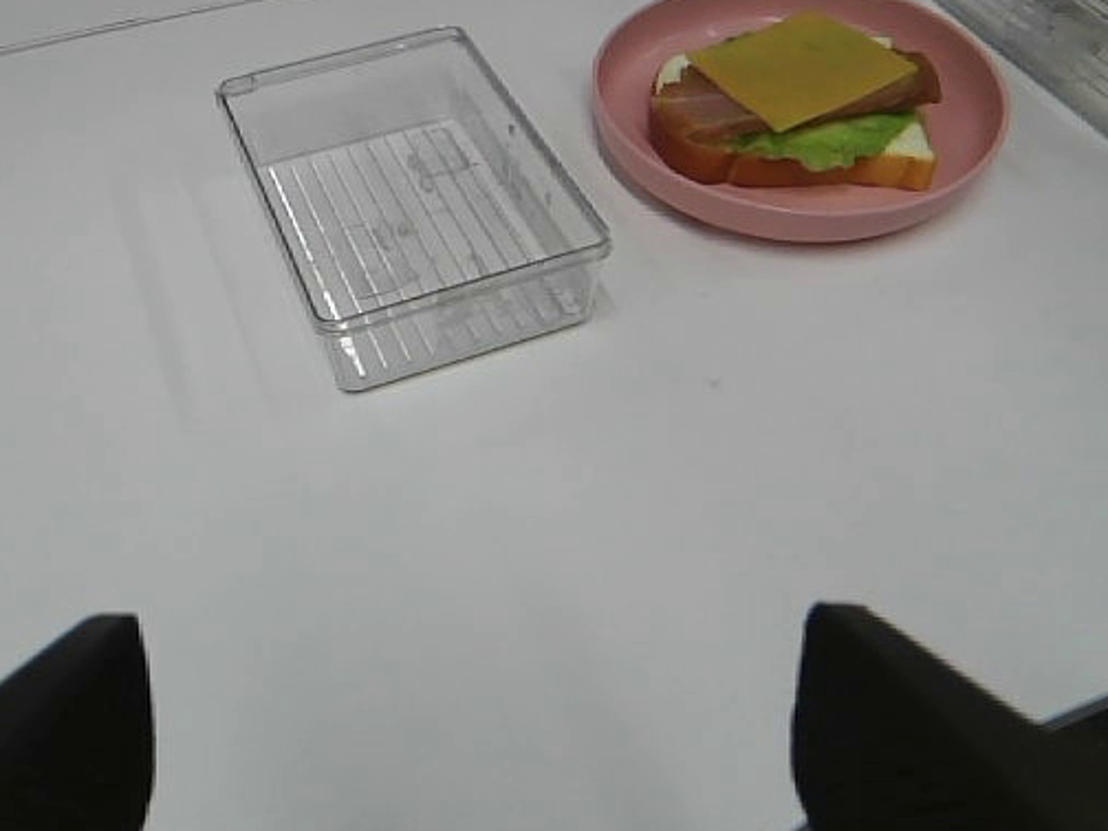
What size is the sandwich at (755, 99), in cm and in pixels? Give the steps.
True size ≈ 14.2 cm
Opposite edges: (650, 98), (935, 102)
Size in pixels = √((935 - 650)² + (102 - 98)²) = 285 px
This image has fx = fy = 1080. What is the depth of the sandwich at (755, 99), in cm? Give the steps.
Distance from the camera = focal length · true size / size in pixels = 1080 · 14.2 / 285 = 53.8 cm
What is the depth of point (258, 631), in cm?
40.0
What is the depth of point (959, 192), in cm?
51.9
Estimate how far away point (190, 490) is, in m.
0.443
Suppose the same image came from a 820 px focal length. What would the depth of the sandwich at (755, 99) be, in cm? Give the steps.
Distance from the camera = focal length · true size / size in pixels = 820 · 14.2 / 285 = 40.9 cm
